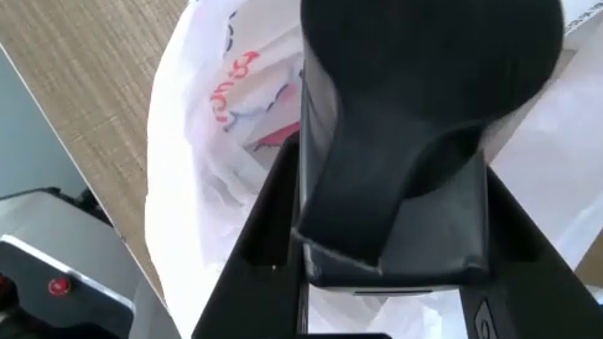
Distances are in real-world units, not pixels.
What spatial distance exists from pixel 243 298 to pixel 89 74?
0.23m

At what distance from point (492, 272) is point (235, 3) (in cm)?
16.4

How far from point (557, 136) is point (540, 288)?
14.2cm

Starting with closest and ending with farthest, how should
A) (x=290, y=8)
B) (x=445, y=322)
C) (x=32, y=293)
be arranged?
1. (x=445, y=322)
2. (x=290, y=8)
3. (x=32, y=293)

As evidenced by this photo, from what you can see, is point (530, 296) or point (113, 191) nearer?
point (530, 296)

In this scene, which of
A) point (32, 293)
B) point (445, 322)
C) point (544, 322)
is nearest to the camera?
point (544, 322)

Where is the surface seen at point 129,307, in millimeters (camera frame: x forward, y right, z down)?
(702, -283, 229)

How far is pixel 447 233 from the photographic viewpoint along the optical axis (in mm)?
74

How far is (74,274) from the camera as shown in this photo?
71.2 centimetres

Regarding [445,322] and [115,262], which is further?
[115,262]

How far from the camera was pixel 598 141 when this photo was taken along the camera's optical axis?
0.17 m

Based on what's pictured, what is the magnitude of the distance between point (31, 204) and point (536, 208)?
0.80m

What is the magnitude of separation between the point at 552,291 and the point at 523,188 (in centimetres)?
12.4

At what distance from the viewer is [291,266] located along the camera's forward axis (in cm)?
8.2

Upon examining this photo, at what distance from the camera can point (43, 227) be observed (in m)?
0.73

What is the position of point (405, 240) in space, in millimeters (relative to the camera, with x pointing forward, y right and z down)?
(75, 20, 13)

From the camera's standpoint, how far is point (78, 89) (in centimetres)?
25.2

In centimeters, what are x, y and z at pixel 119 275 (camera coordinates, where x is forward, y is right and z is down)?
(71.5, -30.4, 17.8)

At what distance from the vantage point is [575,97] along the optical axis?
18.5 centimetres

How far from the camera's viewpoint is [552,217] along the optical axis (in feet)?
0.55

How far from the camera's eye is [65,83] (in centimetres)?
25.2

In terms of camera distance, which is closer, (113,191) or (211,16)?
(211,16)
